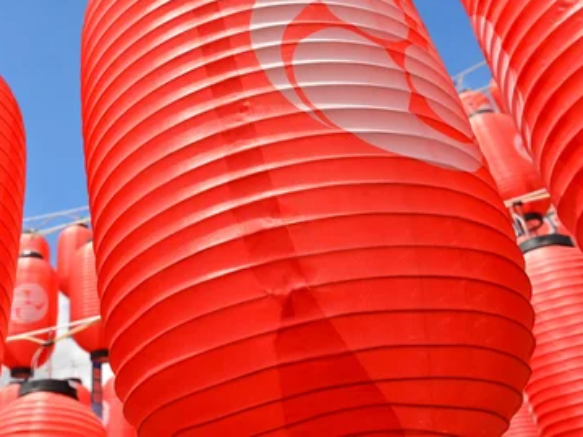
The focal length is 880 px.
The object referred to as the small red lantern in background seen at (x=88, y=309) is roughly 0.44 meters long.
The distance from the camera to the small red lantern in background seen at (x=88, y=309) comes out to 2.24 meters.
